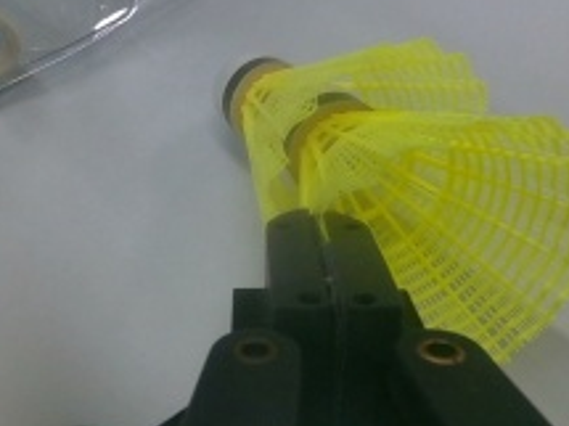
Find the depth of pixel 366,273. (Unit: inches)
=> 3.5 in
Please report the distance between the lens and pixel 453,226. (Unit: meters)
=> 0.146 m
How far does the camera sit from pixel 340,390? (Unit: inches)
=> 3.2 in
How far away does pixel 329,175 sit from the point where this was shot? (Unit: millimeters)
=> 134 mm
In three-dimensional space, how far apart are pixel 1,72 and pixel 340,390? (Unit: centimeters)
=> 20.1 cm
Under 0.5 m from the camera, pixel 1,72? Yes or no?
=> yes
